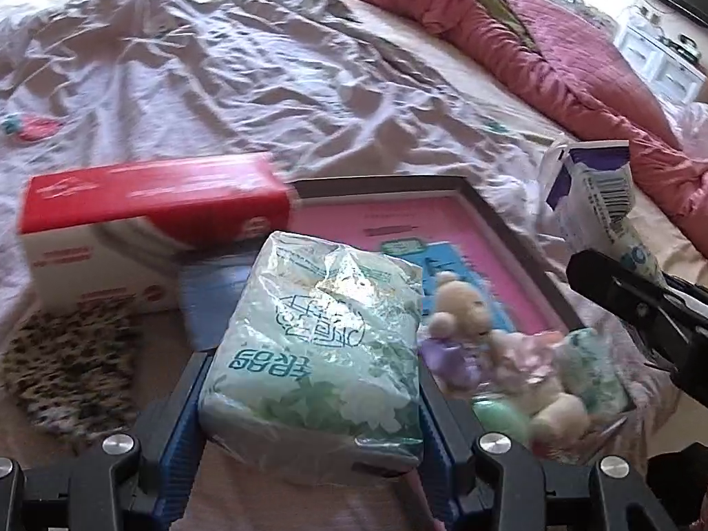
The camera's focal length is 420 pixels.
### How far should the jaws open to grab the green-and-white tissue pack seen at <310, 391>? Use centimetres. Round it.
~5 centimetres

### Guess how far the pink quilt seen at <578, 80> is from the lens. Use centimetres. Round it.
~74 centimetres

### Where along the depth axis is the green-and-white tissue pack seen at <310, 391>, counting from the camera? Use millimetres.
~91 millimetres

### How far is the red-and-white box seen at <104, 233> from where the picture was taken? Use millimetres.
~224 millimetres

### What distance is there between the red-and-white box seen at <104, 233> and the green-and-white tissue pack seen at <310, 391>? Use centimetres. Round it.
~18 centimetres

